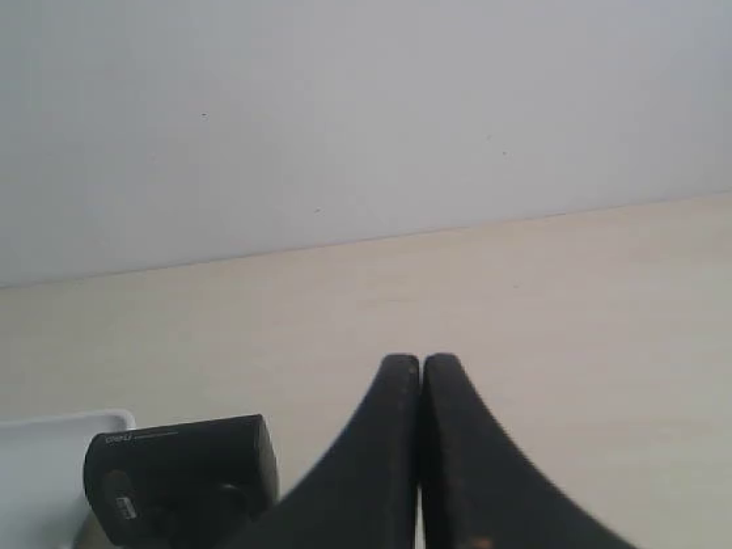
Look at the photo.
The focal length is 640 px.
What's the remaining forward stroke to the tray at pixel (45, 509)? Approximately 21.2cm.
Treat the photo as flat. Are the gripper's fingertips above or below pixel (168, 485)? Above.
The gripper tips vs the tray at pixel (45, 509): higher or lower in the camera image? Higher.
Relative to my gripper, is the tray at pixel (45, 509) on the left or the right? Left.
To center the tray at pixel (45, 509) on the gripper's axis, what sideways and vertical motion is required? Left 22.6cm and down 22.8cm.
